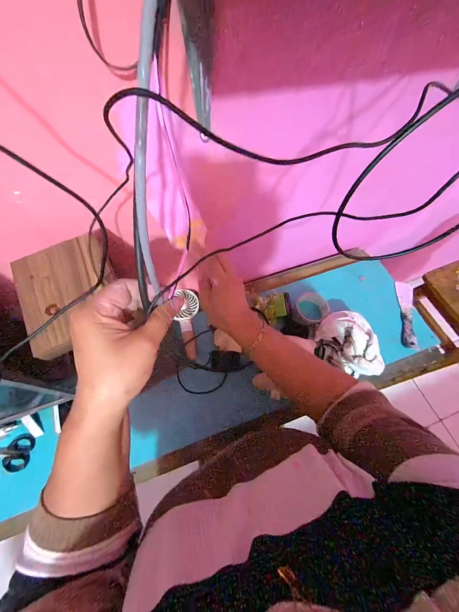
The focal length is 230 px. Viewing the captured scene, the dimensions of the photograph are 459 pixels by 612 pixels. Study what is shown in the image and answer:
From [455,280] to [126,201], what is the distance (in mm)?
932

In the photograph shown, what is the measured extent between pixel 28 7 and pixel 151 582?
1.687 feet

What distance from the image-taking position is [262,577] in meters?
0.189

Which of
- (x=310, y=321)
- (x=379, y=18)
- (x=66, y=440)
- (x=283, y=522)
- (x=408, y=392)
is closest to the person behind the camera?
(x=66, y=440)

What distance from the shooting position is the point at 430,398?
1.251m

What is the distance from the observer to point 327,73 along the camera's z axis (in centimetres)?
31.2

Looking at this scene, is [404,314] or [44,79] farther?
[404,314]

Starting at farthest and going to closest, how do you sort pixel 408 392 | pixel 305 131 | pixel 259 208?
pixel 408 392 → pixel 259 208 → pixel 305 131

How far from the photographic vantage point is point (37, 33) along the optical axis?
21.9 centimetres

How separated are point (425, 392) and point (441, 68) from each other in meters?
1.498

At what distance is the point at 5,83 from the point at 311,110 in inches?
14.63

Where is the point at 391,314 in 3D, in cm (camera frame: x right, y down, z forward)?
(45.8, 2.4, 65.0)

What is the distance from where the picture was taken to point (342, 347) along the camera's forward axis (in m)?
0.552

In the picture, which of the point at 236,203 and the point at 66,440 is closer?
the point at 66,440

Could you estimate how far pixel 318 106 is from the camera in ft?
1.130

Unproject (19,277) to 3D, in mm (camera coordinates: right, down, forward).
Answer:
(-273, -37, 299)

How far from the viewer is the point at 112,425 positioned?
196mm

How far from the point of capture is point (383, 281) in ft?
2.216

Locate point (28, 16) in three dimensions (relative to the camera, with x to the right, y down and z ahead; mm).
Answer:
(-183, -265, 210)

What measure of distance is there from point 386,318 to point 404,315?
4.6 centimetres

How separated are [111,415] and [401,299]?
0.777m

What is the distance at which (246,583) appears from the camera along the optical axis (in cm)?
18.7

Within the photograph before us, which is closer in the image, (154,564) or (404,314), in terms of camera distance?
(154,564)
